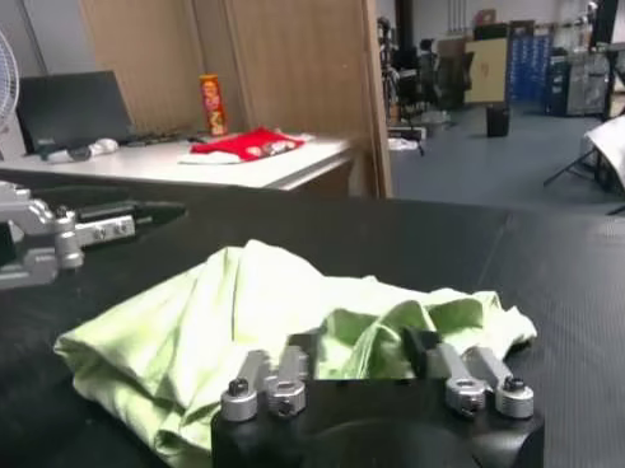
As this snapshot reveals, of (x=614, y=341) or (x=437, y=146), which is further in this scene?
(x=437, y=146)

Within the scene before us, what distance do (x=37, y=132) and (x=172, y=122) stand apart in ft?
2.10

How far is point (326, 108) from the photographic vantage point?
1.55 meters

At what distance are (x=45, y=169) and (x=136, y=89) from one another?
0.87 m

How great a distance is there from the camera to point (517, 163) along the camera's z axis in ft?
11.86

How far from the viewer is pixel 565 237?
0.44 metres

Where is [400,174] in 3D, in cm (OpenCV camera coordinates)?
(80.7, -53.9, 378.2)

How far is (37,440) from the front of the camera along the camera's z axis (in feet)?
0.91

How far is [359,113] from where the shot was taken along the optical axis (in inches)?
59.96

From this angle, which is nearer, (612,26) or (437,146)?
(612,26)

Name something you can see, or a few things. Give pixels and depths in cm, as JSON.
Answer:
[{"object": "shirt", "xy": [252, 305], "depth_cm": 27.7}]

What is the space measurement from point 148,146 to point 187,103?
2.132 feet

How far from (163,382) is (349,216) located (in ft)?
1.26

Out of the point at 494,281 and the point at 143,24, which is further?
the point at 143,24

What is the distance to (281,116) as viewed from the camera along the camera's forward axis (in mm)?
1612

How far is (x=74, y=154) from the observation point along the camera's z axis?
1.34 metres

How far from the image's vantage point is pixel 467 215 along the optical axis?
1.769 ft

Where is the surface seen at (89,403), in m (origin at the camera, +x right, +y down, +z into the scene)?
(-0.157, 0.120, 0.303)
